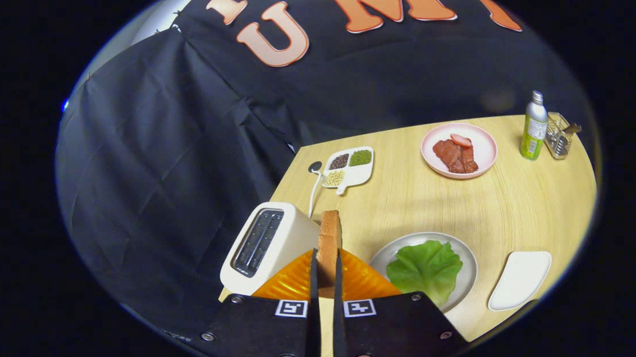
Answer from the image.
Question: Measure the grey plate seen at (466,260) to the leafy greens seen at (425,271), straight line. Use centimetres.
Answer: 7.5 centimetres.

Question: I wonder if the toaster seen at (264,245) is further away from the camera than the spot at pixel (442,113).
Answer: No.

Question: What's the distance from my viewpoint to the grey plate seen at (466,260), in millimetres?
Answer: 202 millimetres.

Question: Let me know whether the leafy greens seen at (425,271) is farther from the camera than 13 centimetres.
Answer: Yes.

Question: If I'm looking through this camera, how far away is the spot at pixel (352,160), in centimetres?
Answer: 55.7 centimetres.

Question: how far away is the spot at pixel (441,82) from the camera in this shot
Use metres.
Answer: 0.418 metres.

